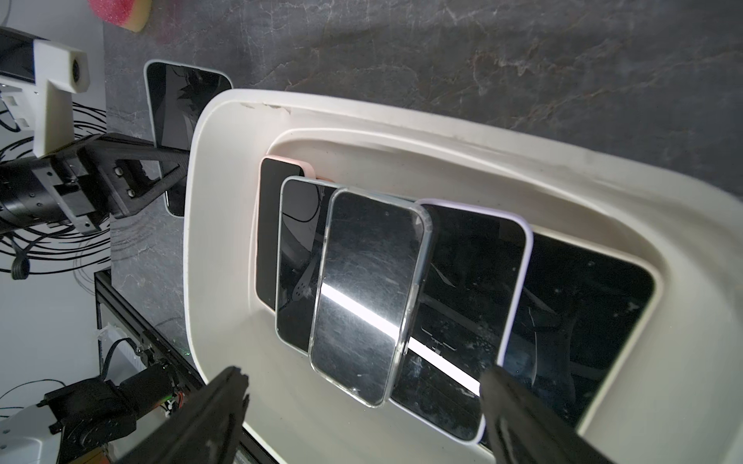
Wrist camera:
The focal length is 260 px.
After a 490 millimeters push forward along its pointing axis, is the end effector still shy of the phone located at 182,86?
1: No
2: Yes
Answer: 1
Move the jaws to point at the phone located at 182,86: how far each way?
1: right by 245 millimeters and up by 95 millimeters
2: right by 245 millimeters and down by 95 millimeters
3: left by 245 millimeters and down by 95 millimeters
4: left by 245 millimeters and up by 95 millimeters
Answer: 4
